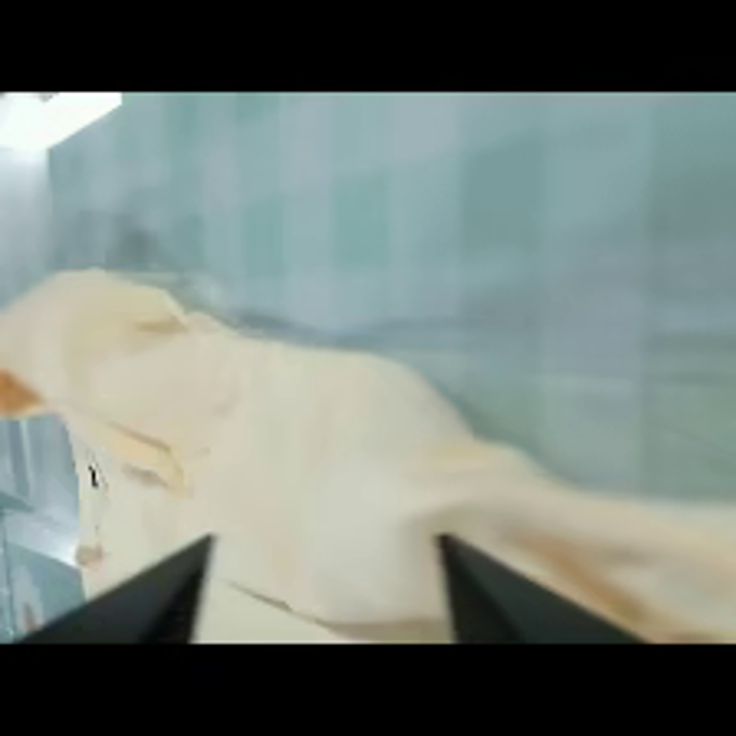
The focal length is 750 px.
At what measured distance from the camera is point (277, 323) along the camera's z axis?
0.407 metres

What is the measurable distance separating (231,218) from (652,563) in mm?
287

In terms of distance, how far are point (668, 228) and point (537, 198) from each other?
5.1 centimetres

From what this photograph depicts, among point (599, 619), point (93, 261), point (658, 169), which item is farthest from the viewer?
point (93, 261)

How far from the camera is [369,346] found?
1.159ft

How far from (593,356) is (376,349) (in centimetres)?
11.1

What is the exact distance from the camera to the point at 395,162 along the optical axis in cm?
32.7

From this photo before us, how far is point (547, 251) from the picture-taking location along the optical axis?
27.4cm

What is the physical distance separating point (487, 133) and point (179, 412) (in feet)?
0.724

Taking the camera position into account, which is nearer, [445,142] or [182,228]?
[445,142]

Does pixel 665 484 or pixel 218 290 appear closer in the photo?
pixel 665 484

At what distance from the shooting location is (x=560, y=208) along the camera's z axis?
268 millimetres

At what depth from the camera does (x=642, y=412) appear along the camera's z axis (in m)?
0.252

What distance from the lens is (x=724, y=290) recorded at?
0.228 meters

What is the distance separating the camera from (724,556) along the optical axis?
0.236 meters

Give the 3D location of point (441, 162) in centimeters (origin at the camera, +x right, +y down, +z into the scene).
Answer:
(5.0, -10.1, 30.7)

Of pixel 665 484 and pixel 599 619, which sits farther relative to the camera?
pixel 665 484

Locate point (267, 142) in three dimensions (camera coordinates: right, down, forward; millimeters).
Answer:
(-27, -140, 396)

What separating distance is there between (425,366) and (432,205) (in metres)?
0.068

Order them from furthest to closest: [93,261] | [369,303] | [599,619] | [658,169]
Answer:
[93,261] > [369,303] > [658,169] > [599,619]

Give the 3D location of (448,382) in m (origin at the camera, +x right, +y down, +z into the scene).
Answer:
(0.054, -0.011, 0.318)

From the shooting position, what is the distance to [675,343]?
241 millimetres

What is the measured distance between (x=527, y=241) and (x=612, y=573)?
0.125 meters
